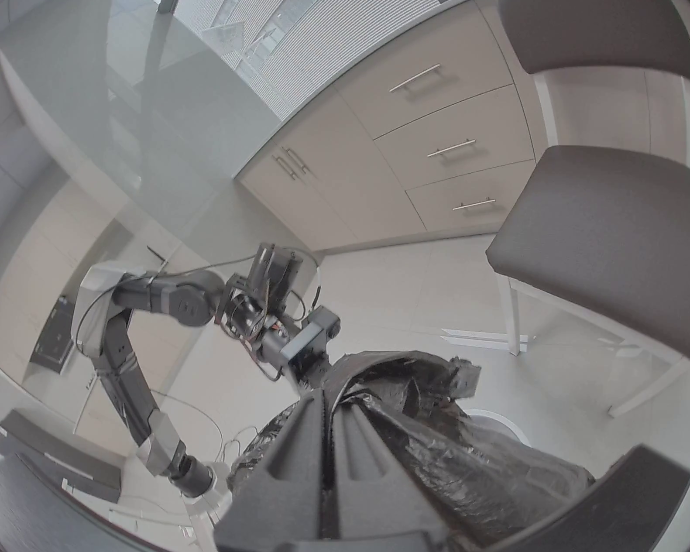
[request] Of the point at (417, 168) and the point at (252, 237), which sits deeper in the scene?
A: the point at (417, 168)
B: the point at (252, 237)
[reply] B
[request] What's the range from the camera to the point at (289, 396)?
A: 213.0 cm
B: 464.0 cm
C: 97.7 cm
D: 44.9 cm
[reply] C
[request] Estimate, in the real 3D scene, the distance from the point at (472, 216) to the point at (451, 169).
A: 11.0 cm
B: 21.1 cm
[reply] B
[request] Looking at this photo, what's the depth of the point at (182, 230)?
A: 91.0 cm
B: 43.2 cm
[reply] A
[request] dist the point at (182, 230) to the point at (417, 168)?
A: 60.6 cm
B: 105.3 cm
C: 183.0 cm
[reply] B
